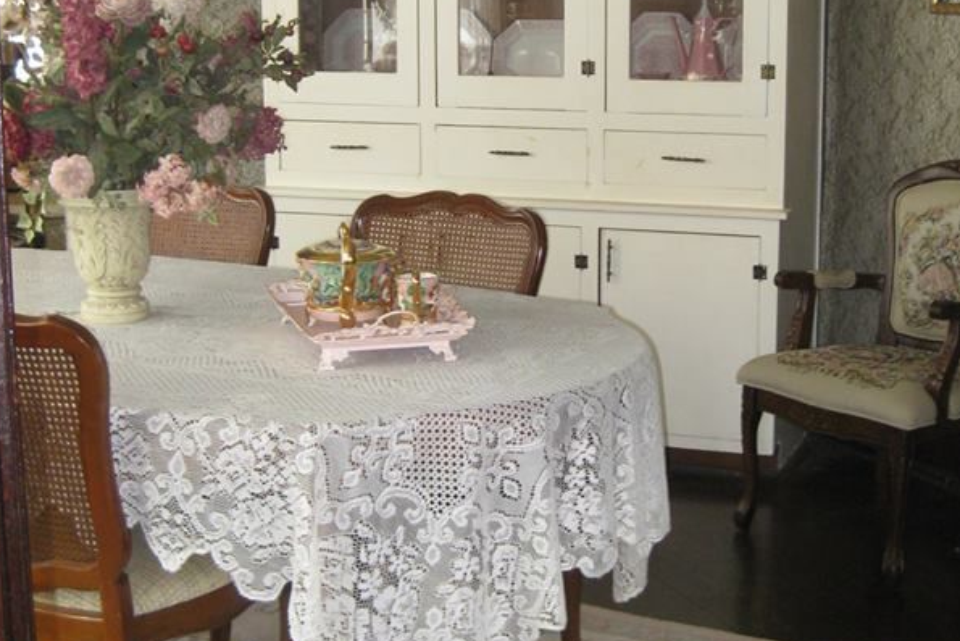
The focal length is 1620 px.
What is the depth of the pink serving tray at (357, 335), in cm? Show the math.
Opposite edges: (277, 308), (475, 324)
Physical size ≈ 31.7 cm
Size in pixels = √((475 − 277)² + (324 − 308)²) = 199 px
Distance = focal length × physical size / size in pixels = 1620 × 31.7 / 199 = 258.1 cm
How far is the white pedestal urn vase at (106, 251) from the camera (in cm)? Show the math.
Opposite edges: (105, 193), (120, 325)
Physical size ≈ 22.7 cm
Size in pixels = √((120 − 105)² + (325 − 193)²) = 133 px
Distance = focal length × physical size / size in pixels = 1620 × 22.7 / 133 = 276.5 cm
